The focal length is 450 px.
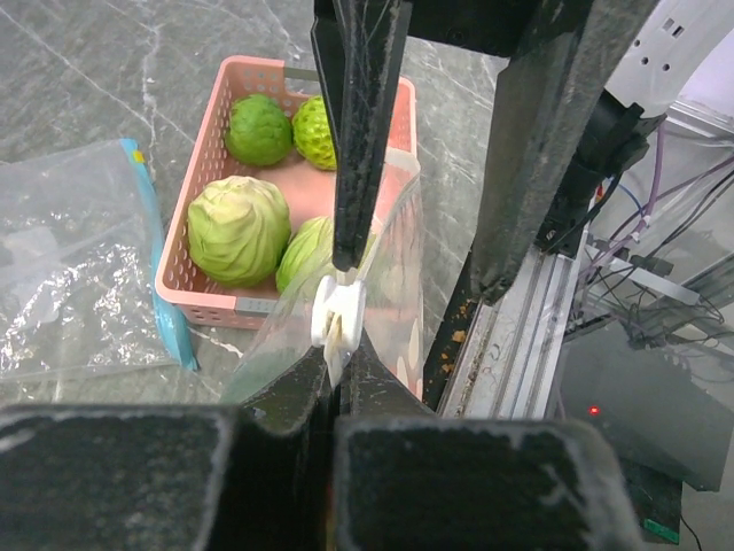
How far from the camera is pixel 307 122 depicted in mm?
468

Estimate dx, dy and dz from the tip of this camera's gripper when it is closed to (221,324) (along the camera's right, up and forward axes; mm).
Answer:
(-132, -23, 259)

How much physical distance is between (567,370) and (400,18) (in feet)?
3.192

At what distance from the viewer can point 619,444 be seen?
814mm

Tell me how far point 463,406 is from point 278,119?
1.126ft

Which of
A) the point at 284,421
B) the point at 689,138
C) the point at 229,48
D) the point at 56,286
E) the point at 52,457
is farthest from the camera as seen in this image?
the point at 689,138

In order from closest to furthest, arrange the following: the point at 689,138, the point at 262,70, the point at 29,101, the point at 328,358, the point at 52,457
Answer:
the point at 52,457 < the point at 328,358 < the point at 262,70 < the point at 29,101 < the point at 689,138

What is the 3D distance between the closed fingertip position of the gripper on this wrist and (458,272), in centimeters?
35.0

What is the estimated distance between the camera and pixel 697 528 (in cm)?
77.0

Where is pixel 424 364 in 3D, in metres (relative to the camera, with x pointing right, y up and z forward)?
(0.059, -0.085, 0.446)

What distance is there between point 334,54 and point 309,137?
14.45 inches

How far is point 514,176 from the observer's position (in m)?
0.082

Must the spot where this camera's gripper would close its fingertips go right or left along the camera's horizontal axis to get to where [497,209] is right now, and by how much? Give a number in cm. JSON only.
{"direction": "right", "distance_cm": 2.4}

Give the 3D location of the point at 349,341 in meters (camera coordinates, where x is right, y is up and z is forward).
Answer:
(-0.005, -0.017, 0.122)

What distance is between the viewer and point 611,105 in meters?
0.427

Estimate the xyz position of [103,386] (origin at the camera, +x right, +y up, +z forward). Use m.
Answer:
(-0.226, -0.093, 0.383)

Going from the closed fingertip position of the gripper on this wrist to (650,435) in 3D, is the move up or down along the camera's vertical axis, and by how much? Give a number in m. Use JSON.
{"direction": "down", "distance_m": 0.273}

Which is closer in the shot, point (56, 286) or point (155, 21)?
point (56, 286)

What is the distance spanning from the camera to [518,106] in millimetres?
89

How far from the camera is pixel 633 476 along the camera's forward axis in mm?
792

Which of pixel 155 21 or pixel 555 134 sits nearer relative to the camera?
pixel 555 134

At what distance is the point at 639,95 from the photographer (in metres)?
0.406

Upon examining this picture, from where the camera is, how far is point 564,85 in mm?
74

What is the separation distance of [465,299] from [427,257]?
2.38 inches

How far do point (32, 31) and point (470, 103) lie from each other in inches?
23.05

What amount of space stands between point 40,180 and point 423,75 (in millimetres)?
494
